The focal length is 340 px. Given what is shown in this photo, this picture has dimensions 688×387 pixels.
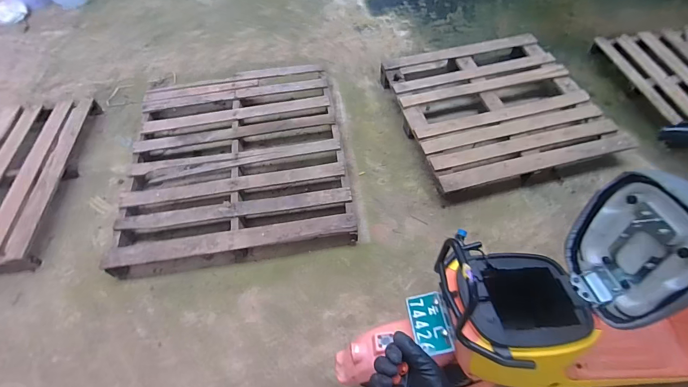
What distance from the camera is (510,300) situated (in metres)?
1.21

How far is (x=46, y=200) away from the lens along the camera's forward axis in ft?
5.39

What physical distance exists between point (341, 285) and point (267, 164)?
0.75 meters

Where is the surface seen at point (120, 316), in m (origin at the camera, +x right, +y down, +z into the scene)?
(-0.906, 0.498, 1.383)

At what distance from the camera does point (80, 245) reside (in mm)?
1571

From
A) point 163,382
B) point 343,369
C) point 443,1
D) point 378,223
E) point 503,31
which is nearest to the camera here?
point 343,369

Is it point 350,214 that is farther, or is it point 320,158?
point 320,158

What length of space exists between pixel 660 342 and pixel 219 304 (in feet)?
4.81

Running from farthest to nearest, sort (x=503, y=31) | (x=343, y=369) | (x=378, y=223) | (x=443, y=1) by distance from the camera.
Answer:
(x=443, y=1)
(x=503, y=31)
(x=378, y=223)
(x=343, y=369)

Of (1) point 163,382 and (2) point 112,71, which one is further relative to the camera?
(2) point 112,71

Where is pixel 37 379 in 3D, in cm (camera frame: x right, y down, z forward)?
(-113.5, 68.9, 126.3)

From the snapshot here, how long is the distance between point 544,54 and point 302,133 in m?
1.37

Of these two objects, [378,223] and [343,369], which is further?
[378,223]

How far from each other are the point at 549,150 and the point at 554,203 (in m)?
0.24

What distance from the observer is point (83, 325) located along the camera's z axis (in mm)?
1371

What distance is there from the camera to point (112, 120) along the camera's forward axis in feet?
6.78

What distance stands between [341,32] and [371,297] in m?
1.91

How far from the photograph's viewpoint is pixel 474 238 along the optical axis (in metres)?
1.56

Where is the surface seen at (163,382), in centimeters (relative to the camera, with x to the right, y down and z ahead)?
(-66.8, 69.8, 126.0)

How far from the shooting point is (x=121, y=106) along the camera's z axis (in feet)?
6.99

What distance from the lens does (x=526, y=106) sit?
67.62 inches

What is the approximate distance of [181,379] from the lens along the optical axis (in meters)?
1.27

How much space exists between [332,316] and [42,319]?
3.900ft
